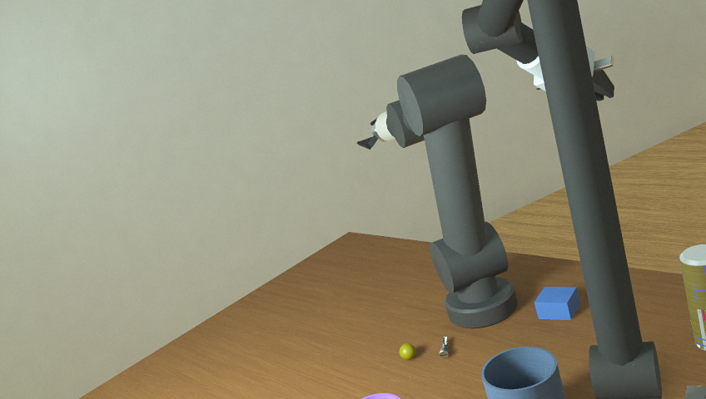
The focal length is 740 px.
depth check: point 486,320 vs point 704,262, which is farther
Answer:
point 486,320
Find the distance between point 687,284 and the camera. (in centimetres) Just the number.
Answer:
94.3
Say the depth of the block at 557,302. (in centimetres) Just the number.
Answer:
113.0
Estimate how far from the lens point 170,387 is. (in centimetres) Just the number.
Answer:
131.3
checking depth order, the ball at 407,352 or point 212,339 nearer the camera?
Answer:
ball at 407,352
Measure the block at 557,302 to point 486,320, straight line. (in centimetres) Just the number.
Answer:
11.5
